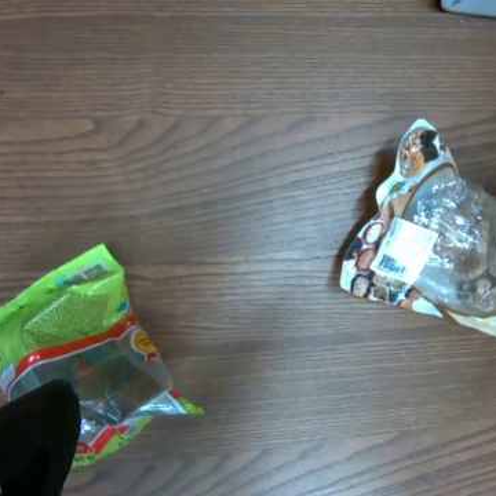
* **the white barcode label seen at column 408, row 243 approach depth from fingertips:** 258 mm
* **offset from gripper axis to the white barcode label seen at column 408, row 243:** right: 81 mm, down: 83 mm
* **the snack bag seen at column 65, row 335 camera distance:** 308 mm
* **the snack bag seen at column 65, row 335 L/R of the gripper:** left
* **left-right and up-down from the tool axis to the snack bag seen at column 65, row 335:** left: 168 mm, down: 117 mm
